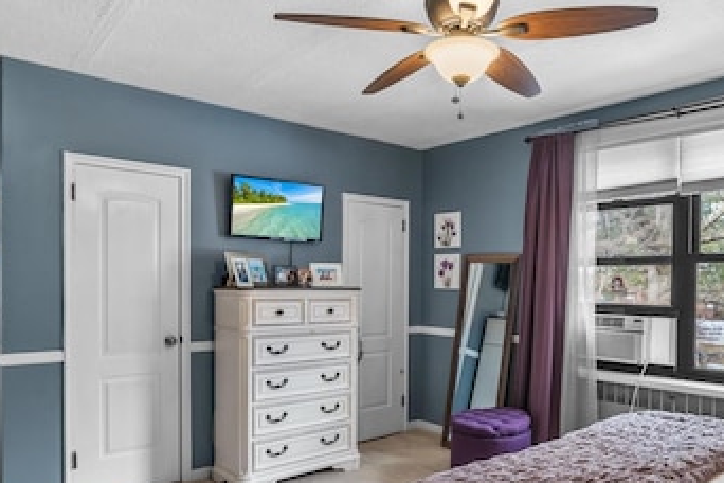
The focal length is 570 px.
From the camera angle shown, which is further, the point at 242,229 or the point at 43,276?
the point at 242,229

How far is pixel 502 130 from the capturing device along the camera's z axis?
437cm

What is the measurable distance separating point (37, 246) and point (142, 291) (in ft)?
1.98

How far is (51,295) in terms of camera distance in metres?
3.38

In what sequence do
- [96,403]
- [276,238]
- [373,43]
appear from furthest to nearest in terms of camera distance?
[276,238], [96,403], [373,43]

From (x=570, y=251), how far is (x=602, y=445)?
1.97m

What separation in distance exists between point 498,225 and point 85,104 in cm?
284

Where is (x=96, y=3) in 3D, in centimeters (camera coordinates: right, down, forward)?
(-111, -100, 263)

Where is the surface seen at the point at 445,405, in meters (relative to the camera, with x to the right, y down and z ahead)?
(0.71, 1.37, 4.59)

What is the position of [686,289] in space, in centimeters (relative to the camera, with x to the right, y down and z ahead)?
(198, 29, 326)

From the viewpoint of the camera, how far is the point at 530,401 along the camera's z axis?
3760 mm

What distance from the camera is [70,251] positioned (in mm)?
3441

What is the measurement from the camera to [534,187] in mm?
3954

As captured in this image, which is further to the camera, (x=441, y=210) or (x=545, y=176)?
(x=441, y=210)

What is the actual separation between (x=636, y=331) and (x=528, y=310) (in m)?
0.72

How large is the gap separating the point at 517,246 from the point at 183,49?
255 cm

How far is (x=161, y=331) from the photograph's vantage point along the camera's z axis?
12.2 feet

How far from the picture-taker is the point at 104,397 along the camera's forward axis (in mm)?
3488

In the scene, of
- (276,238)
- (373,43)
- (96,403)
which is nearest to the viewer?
(373,43)

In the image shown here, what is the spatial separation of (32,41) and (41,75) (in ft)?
1.23

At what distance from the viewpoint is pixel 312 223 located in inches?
170

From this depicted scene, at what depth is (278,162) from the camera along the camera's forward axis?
14.0 feet

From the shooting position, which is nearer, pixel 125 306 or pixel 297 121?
pixel 125 306
